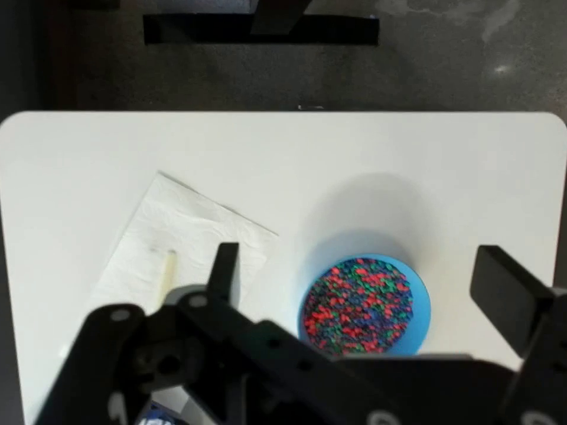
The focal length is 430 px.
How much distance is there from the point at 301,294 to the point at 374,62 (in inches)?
39.20

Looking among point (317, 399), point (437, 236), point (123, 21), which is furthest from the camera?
point (123, 21)

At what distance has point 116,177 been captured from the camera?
1.870 feet

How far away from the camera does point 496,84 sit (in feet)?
4.739

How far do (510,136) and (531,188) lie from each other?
0.086m

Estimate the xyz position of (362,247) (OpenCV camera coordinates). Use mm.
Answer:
(114, 50, 629)

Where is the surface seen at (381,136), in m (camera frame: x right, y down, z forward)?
(0.136, -0.105, 0.606)

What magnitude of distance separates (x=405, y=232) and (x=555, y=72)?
120.8cm

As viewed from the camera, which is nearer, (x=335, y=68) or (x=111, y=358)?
(x=111, y=358)

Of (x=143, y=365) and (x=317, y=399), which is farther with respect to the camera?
(x=143, y=365)

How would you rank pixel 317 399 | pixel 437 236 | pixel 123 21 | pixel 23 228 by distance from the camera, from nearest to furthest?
pixel 317 399, pixel 23 228, pixel 437 236, pixel 123 21

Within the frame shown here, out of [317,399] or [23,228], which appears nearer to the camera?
[317,399]

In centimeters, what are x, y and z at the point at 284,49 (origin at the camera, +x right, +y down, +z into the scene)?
(0.4, -50.5, 134.1)

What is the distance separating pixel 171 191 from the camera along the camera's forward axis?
1.912 ft

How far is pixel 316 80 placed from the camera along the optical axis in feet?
4.490

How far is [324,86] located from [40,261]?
3.383 ft

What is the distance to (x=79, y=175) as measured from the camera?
56.4 centimetres

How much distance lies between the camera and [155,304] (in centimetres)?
60.3

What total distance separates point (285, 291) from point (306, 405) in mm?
556

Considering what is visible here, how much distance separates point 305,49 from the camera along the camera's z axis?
53.13 inches

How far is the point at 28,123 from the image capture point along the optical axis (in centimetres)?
54.7

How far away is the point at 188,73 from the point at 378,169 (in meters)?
0.902

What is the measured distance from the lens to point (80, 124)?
555 mm
